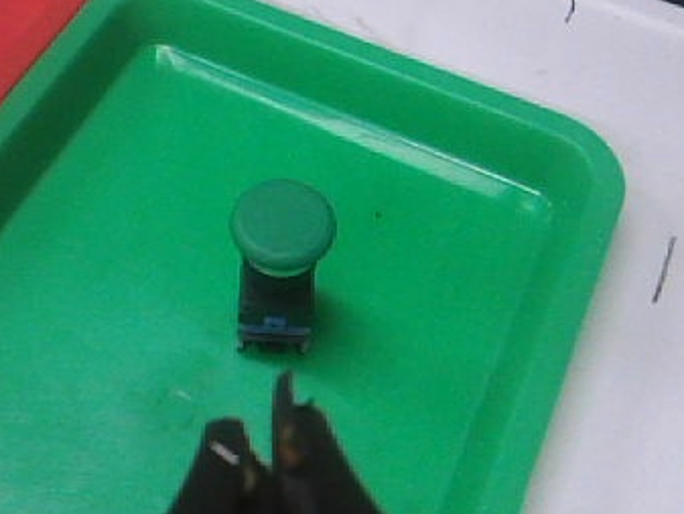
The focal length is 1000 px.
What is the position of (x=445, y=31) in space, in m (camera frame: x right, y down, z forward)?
(0.053, -0.117, 0.523)

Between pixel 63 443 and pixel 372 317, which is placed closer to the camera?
pixel 63 443

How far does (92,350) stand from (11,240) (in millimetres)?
65

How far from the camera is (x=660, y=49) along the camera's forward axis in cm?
53.1

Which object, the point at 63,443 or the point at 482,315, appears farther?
the point at 482,315

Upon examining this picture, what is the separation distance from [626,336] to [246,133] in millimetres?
191

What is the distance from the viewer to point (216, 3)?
18.59 inches

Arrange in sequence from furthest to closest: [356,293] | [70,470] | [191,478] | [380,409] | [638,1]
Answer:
[638,1], [356,293], [380,409], [70,470], [191,478]

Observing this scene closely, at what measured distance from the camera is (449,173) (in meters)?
0.47

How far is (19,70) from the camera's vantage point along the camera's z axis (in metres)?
0.44

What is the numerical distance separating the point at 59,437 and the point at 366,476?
119 millimetres

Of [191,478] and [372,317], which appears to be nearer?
[191,478]

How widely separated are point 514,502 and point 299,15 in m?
0.27

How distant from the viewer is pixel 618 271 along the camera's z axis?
0.46 m

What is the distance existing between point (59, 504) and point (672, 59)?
0.37 m

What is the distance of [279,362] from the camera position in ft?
1.35

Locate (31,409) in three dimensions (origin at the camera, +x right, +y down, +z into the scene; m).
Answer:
(-0.122, 0.060, 0.387)

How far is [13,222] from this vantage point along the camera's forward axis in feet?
1.41

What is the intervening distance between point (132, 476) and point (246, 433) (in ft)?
0.95

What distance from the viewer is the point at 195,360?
0.41 meters

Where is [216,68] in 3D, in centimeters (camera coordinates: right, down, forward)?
(-6.2, -9.3, 48.8)

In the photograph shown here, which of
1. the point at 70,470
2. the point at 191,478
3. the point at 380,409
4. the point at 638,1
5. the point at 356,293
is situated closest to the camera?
the point at 191,478

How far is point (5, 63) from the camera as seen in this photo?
0.44 m
